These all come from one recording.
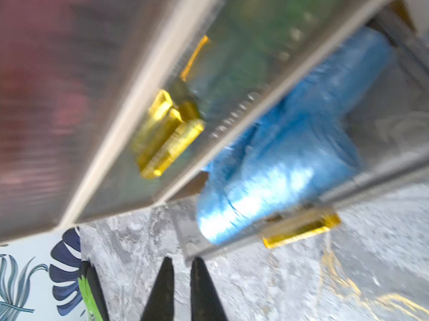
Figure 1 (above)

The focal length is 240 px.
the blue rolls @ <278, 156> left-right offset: Right 49 mm.
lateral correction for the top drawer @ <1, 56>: Left.
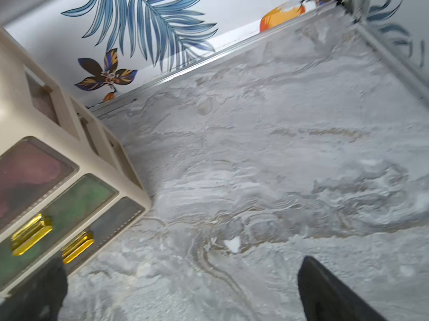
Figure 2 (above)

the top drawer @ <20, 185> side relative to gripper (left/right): Left.
